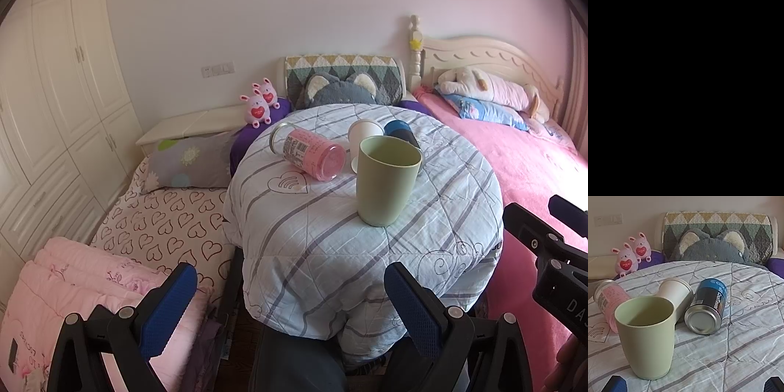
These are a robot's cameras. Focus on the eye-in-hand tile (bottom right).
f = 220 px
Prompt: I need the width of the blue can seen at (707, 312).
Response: approximately 57 mm

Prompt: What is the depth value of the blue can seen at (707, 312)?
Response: approximately 352 mm

